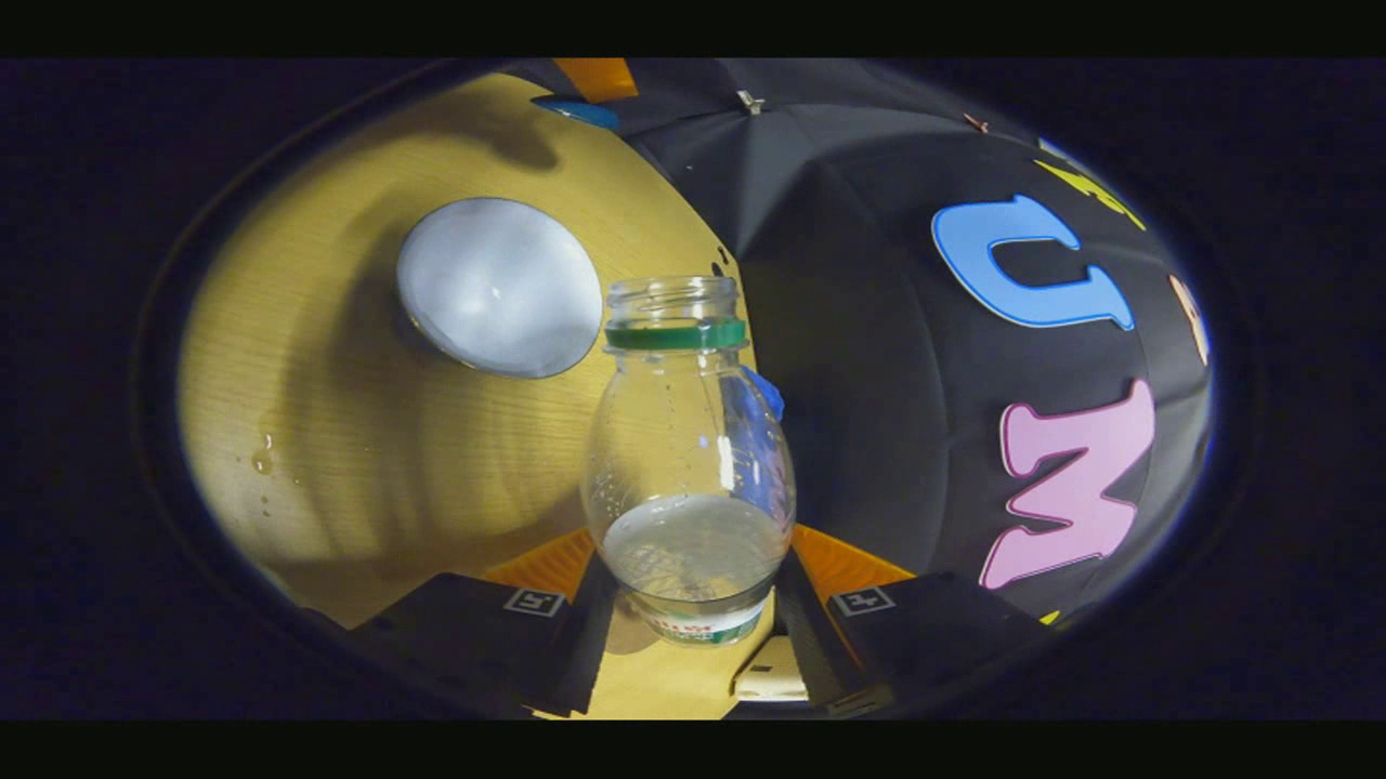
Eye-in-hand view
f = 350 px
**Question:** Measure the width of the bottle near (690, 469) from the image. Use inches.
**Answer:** I'd put it at 2.3 inches.

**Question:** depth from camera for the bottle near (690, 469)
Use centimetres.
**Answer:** 8.6 centimetres.

